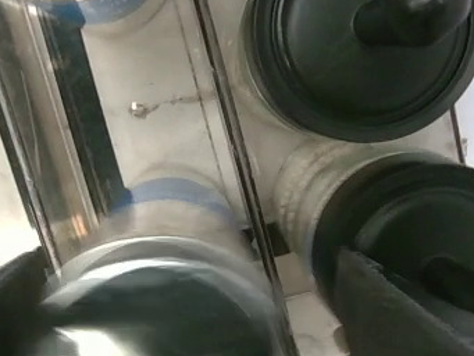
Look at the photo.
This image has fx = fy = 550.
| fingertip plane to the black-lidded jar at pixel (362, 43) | 3.8 cm. |
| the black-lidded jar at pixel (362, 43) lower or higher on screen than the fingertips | Higher. |
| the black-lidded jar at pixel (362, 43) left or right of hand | Right. |
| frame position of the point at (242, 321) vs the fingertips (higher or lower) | Lower. |
